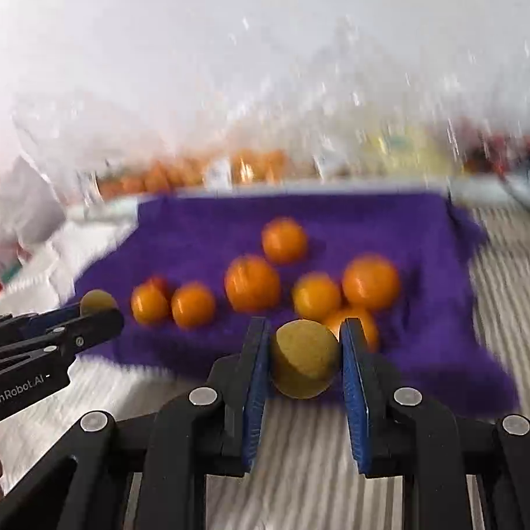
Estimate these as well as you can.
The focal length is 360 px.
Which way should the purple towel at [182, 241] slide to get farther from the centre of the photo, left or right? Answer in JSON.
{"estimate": "left"}
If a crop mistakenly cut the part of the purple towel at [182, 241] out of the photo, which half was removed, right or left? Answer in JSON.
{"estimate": "left"}
